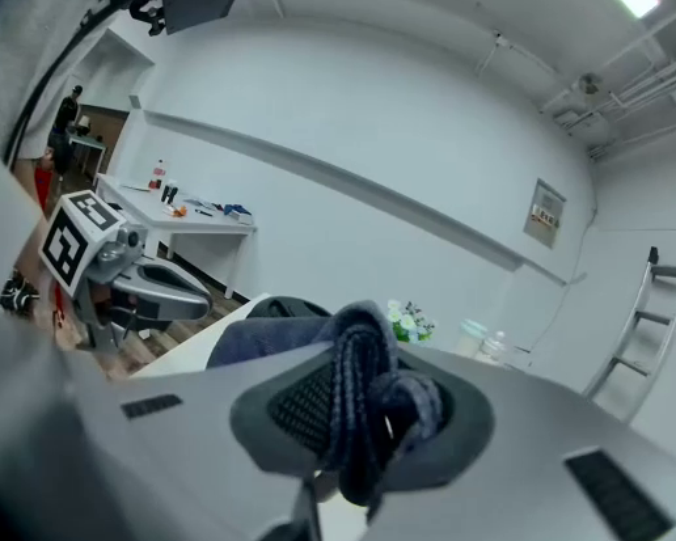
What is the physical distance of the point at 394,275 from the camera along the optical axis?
1659mm

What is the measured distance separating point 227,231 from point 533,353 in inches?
122.87

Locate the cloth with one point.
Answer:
[356,396]

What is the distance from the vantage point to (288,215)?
5.694 ft

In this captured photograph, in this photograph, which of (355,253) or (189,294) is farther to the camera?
(355,253)

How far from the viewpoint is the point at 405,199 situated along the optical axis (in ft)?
5.040

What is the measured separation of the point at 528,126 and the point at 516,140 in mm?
289

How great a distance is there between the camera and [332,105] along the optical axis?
4.599 ft

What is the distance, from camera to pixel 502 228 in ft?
4.351

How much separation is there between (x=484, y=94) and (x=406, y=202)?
1394 mm

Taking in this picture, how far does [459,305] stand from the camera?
160.3 centimetres

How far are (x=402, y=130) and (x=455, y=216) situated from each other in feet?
2.820

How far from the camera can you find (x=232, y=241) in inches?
74.09

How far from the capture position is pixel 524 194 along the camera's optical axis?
1231 millimetres

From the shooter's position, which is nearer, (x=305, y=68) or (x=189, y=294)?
(x=189, y=294)

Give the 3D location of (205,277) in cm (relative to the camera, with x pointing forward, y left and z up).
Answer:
(201.9, 147.1, -10.3)

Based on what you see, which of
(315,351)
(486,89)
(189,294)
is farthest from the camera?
(486,89)

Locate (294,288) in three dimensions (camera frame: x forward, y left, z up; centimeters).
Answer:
(183.8, 40.7, -17.3)
